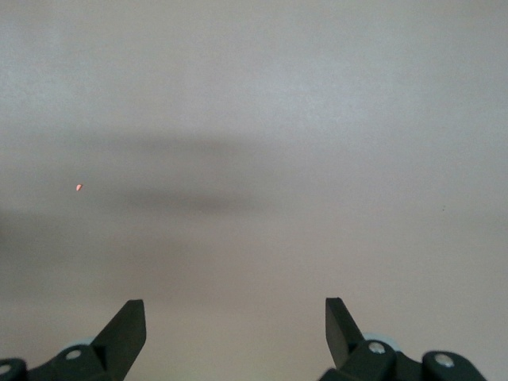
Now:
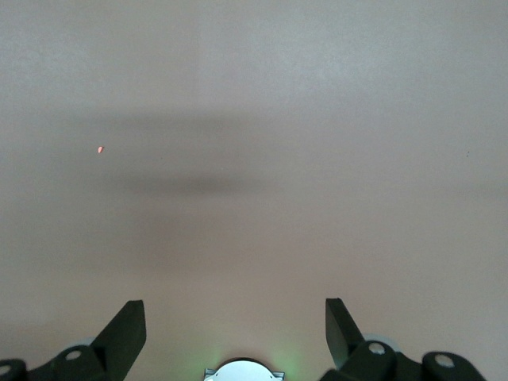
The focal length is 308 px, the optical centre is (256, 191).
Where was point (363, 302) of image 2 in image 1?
hidden
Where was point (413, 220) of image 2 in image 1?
[391, 271]
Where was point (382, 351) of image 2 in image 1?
on the gripper
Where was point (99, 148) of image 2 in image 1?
[77, 186]
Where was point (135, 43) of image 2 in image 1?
[120, 87]
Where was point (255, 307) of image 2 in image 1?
[228, 356]
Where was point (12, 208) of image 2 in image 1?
out of view
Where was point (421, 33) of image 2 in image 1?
[396, 93]
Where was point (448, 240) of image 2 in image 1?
[426, 293]
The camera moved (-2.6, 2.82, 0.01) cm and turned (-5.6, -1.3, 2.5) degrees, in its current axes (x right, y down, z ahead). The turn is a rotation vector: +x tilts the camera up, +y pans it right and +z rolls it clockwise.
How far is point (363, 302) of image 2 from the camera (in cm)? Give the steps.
Match in image 1: hidden, so can't triangulate
Depth ≈ 63.6 cm
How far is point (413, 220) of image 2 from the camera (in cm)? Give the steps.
Match in image 1: (391, 271)
Lens distortion: small
Without the rotation = (391, 271) rotated by (5.6, 1.3, -2.5) degrees = (399, 234)
Disparity in x = 399 − 413 = -14 px
Pixels from centre = 399 − 256 = 143 px
Depth = (focal length × move right − pixels from centre × move ahead) / disparity = (308 × (-2.6) − 143 × 0.01) / (-14) = (-800.8 − 1.43) / (-14) = -802.23 / (-14) = 57.3 cm
